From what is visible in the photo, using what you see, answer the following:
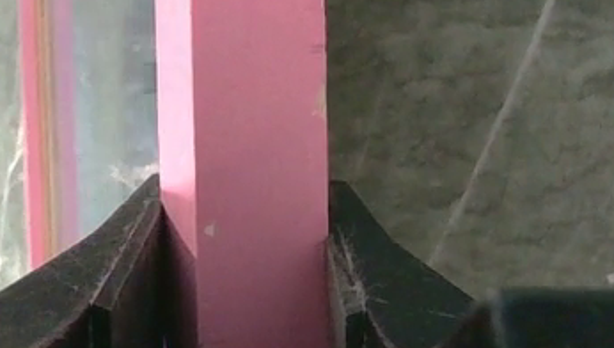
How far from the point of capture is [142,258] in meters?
0.101

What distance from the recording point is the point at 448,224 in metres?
0.244

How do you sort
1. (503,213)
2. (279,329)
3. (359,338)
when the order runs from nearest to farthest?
1. (359,338)
2. (279,329)
3. (503,213)

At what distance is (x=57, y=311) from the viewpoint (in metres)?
0.083

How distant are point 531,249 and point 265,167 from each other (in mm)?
135

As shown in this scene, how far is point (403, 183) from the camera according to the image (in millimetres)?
254

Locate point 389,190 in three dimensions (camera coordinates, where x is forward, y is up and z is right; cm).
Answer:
(25.9, -0.5, 2.7)

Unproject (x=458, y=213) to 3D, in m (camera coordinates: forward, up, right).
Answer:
(0.241, -0.012, 0.046)

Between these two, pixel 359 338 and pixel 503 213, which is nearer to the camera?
pixel 359 338

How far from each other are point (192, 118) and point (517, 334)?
78 millimetres

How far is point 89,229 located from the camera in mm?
394

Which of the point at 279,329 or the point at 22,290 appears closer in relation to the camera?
the point at 22,290

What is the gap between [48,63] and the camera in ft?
1.345

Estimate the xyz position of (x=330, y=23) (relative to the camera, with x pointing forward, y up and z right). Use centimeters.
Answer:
(26.8, 5.3, 0.8)

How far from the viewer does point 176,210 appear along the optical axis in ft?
0.389

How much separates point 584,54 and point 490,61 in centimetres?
2.9

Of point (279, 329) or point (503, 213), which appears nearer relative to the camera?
point (279, 329)

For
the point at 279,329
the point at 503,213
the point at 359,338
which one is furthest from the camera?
the point at 503,213

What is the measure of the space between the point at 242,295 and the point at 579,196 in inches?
5.13

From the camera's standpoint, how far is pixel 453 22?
232 millimetres

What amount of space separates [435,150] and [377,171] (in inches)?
1.00

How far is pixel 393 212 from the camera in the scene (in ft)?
0.851

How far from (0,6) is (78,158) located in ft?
0.438
